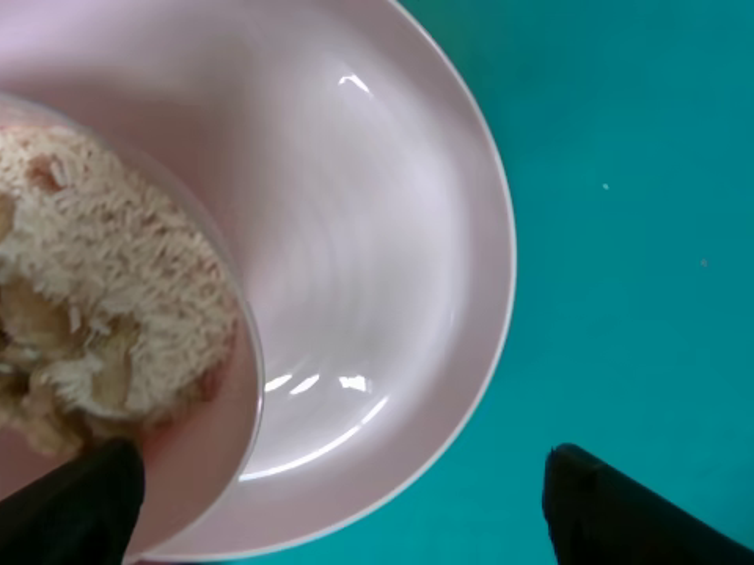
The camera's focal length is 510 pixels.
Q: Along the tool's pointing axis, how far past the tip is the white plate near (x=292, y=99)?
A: 2.9 in
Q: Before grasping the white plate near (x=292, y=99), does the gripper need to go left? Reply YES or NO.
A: YES
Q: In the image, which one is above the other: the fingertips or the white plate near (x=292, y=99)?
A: the white plate near (x=292, y=99)
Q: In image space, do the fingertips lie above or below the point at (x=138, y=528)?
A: above
